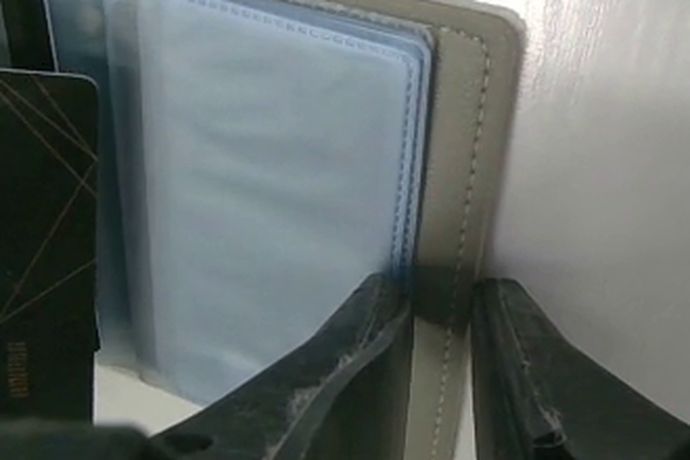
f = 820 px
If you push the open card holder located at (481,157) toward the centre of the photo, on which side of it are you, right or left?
right
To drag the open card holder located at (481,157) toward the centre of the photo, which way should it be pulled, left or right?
left
